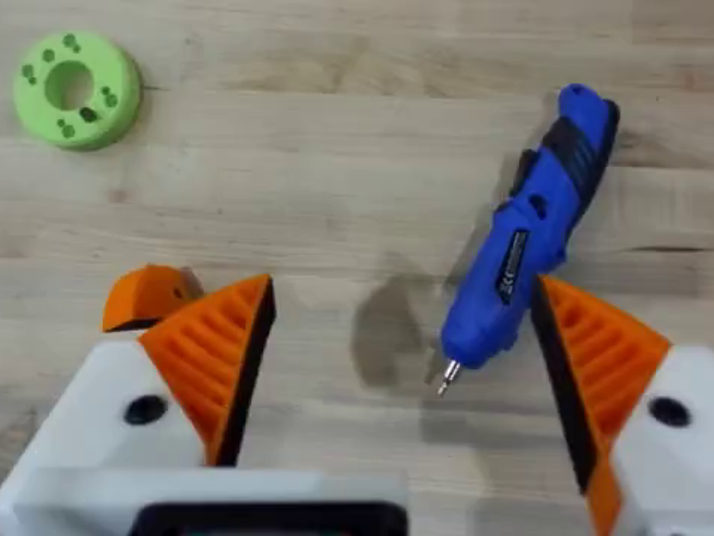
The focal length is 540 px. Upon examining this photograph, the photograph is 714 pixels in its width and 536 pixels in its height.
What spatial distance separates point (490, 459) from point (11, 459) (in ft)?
1.167

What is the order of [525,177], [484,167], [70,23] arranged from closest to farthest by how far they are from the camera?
[525,177] → [484,167] → [70,23]

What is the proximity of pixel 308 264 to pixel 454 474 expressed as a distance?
0.605 ft

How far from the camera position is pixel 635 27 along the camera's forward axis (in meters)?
0.382

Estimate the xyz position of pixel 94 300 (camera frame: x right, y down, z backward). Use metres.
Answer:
(-0.196, 0.024, -0.426)

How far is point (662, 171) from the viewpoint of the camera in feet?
1.232

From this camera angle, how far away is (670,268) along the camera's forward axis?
1.222 ft

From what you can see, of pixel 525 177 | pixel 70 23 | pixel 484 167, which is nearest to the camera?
pixel 525 177

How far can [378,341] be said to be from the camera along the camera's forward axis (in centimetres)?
39.7

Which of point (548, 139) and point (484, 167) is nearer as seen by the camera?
point (548, 139)

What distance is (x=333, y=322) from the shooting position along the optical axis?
1.319 feet

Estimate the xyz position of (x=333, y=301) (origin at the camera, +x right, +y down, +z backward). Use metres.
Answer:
(-0.016, 0.025, -0.403)

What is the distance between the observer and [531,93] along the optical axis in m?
0.390

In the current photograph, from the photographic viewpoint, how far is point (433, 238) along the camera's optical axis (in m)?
0.395

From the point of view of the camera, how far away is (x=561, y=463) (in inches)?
14.86

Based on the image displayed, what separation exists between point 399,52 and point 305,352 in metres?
0.233

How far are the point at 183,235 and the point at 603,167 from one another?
0.305 m

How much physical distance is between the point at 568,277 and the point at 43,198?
399mm

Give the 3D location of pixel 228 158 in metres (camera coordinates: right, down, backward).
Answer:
(-0.096, -0.083, -0.417)

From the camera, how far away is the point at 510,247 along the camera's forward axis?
0.346 metres

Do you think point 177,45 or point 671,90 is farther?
point 177,45

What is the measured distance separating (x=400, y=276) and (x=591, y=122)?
6.59 inches

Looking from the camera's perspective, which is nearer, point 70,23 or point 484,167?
point 484,167
